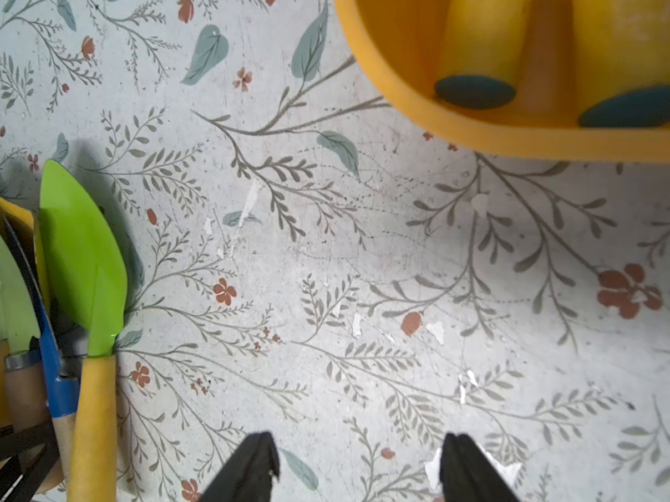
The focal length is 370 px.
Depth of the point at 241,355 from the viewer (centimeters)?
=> 20.8 centimeters
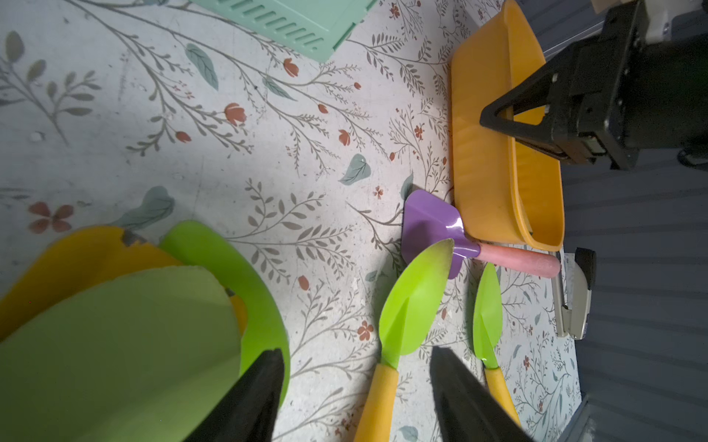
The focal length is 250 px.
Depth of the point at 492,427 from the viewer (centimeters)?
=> 5.9 centimeters
